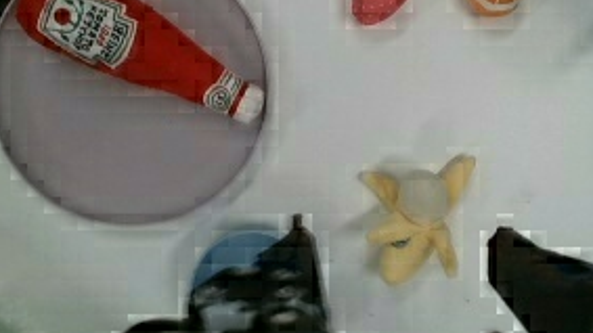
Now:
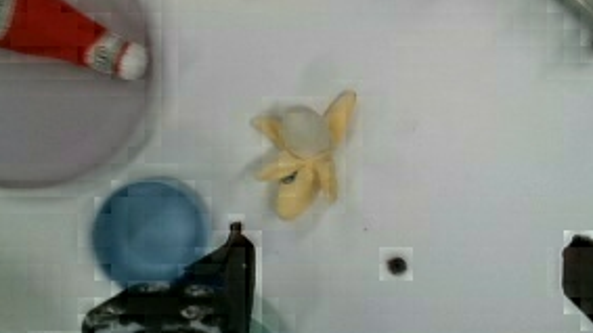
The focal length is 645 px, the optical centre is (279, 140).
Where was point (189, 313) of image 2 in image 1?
on the gripper
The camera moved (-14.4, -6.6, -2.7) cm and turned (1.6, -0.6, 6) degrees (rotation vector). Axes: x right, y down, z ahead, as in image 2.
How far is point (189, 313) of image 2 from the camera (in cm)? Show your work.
In image 1: it moves with the camera, so can't triangulate
Depth by eye ≈ 11.8 cm
